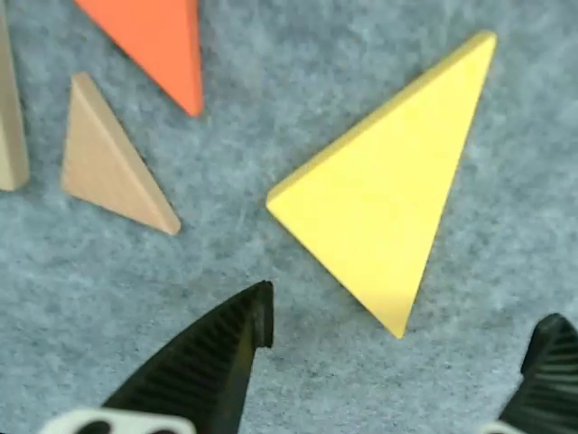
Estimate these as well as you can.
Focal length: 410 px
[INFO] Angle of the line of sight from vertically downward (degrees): 34°
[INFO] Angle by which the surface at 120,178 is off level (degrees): 2°
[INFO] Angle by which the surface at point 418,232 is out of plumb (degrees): 85°
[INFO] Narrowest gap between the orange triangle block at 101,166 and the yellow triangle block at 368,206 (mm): 31 millimetres
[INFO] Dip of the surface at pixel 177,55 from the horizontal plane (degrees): 2°
